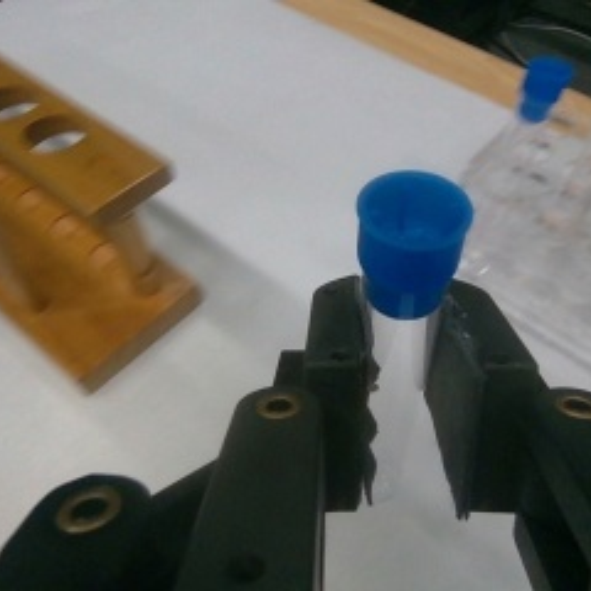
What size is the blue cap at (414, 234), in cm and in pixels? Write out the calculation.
Physical span ≈ 2.0 cm
Edge pixels: (414, 171), (414, 318)
Apparent span = 318 − 171 = 147 px
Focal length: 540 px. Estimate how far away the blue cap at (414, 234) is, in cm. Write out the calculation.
Depth = focal length × physical span / apparent span = 540 × 2.0 / 147 = 7.3 cm
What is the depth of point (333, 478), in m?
0.08
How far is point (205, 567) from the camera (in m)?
0.05
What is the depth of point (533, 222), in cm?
21.9
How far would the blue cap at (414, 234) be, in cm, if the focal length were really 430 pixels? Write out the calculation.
Depth = focal length × physical span / apparent span = 430 × 2.0 / 147 = 5.9 cm
